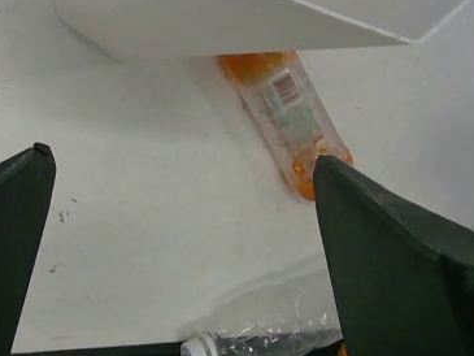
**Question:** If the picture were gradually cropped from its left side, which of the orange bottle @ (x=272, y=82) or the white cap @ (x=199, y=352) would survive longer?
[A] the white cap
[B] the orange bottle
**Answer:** B

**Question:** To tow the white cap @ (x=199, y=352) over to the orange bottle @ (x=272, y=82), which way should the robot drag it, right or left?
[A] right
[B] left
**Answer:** A

